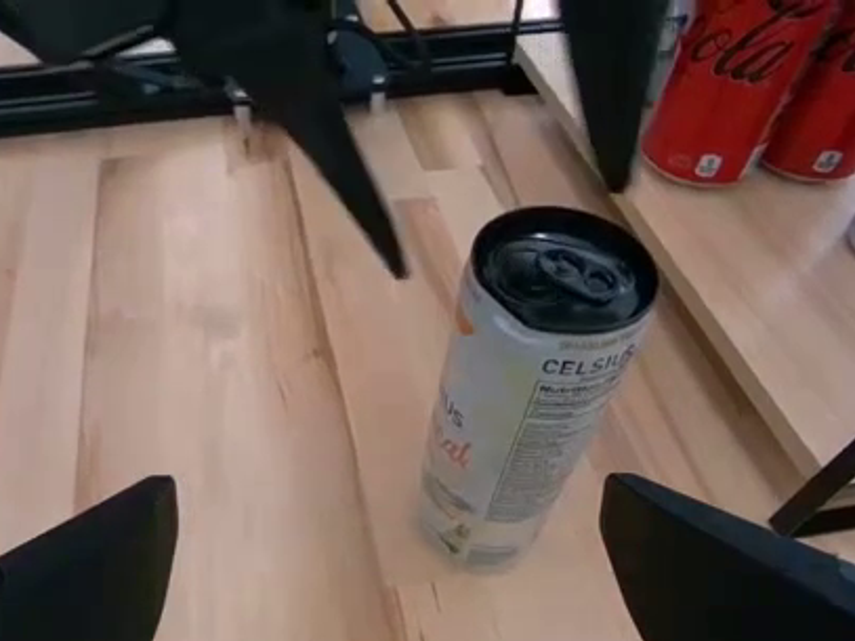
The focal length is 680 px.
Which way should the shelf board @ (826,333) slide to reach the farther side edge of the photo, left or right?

left

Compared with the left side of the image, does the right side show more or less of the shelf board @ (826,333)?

more

